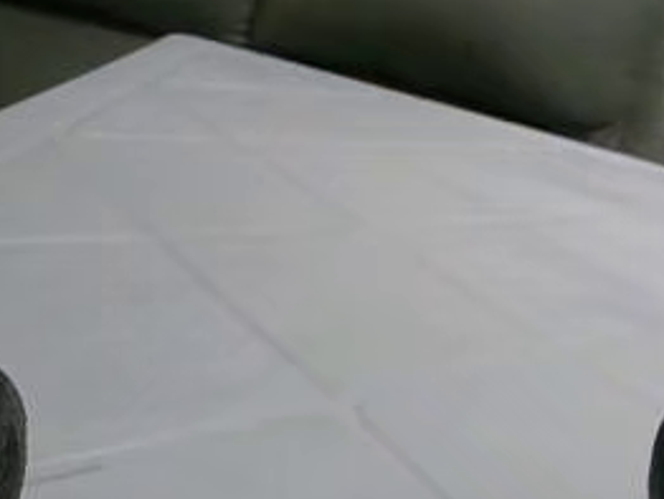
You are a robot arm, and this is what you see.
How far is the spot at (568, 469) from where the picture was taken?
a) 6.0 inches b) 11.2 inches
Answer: b
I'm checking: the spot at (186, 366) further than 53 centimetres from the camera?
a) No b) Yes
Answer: a
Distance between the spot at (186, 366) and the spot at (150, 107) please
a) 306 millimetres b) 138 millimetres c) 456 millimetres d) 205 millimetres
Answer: a
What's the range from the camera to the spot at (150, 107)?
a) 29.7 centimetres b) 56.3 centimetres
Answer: b
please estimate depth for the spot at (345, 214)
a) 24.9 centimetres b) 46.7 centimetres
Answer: b
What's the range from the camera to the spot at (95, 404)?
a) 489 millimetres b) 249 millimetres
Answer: b
